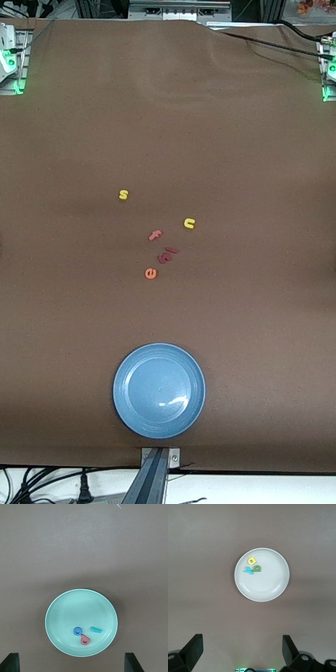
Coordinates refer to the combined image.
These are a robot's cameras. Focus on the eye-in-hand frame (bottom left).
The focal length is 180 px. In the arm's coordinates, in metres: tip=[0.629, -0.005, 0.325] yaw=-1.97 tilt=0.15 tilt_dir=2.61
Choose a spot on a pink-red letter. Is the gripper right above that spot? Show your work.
Pink-red letter: pixel (85, 640)
Going straight down, the gripper lands at: (82, 583)
Error right in the image: about 0.007 m
Error up in the image: about -0.163 m
Image right, in the arm's axes = (cos(yaw), sin(yaw)) = (cos(-1.97), sin(-1.97)) = (-0.389, -0.921)
Image up, in the arm's axes = (-sin(yaw), cos(yaw)) = (0.921, -0.389)
Move = error right * image right + error up * image up = 0.007 * (-0.389, -0.921) + (-0.163) * (0.921, -0.389) = (-0.153, 0.057) m
New position = tip + move = (0.629, -0.005) + (-0.153, 0.057) = (0.476, 0.052) m
Length of the move = sqrt((-0.153)^2 + 0.057^2) = 0.163 m
Lined up (within 0.02 m)? 0.163 >= 0.02, so no
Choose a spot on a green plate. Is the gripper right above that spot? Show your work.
Green plate: pixel (73, 610)
Going straight down, the gripper lands at: (82, 583)
Error right in the image: about -0.026 m
Error up in the image: about -0.074 m
Image right, in the arm's axes = (cos(yaw), sin(yaw)) = (cos(-1.97), sin(-1.97)) = (-0.389, -0.921)
Image up, in the arm's axes = (-sin(yaw), cos(yaw)) = (0.921, -0.389)
Move = error right * image right + error up * image up = -0.026 * (-0.389, -0.921) + (-0.074) * (0.921, -0.389) = (-0.058, 0.053) m
New position = tip + move = (0.629, -0.005) + (-0.058, 0.053) = (0.571, 0.048) m
Length of the move = sqrt((-0.058)^2 + 0.053^2) = 0.079 m
Lined up (within 0.02 m)? 0.079 >= 0.02, so no
